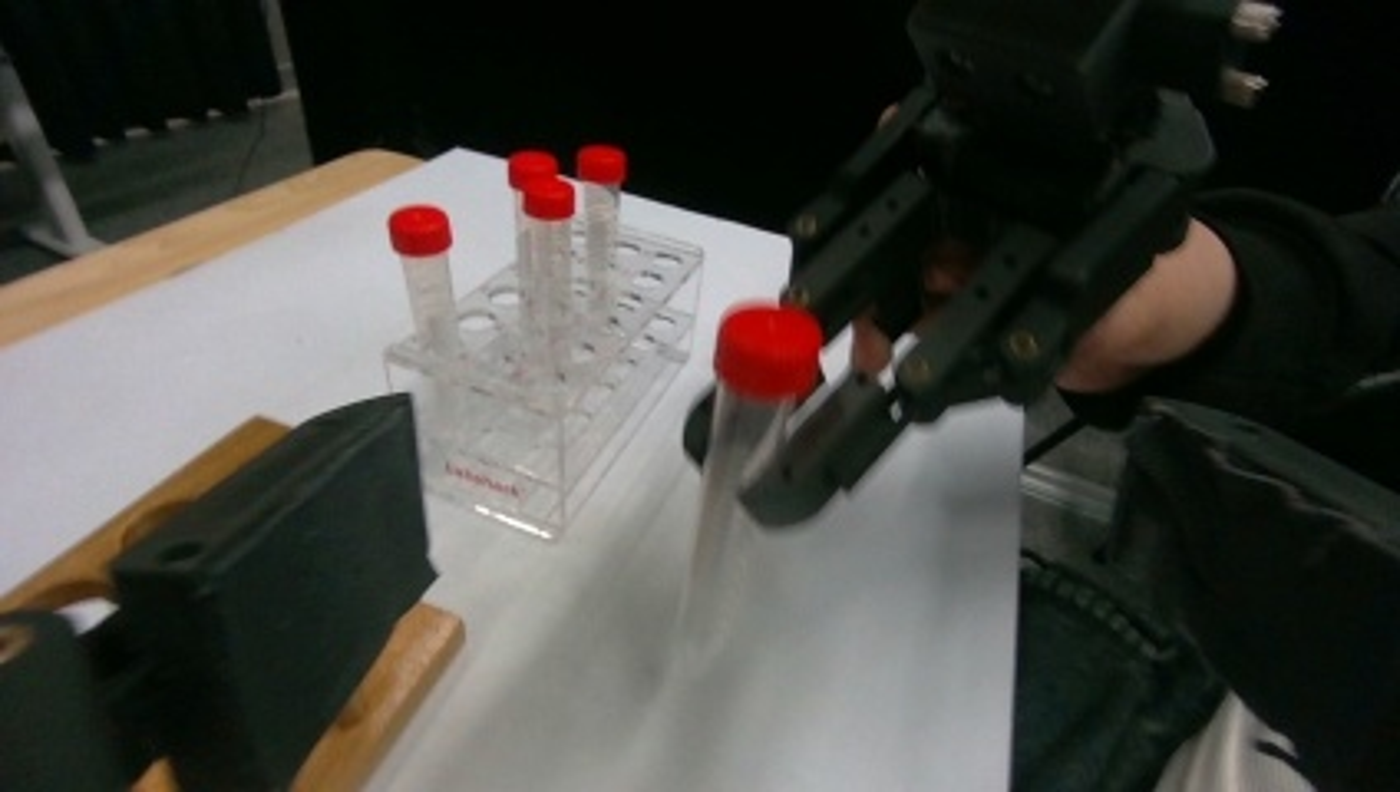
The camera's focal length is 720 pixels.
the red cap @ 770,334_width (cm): 2
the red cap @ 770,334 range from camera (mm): 142
